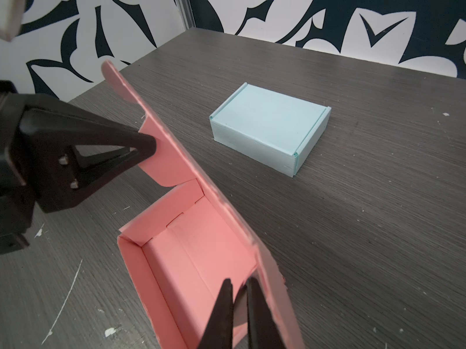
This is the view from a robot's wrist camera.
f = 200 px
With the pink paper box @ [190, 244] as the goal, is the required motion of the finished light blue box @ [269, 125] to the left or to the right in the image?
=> left
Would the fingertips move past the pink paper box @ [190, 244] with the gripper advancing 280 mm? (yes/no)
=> Yes
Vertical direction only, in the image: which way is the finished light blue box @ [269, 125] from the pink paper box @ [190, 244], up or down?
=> up
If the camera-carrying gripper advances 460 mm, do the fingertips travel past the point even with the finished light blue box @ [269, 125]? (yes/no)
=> Yes
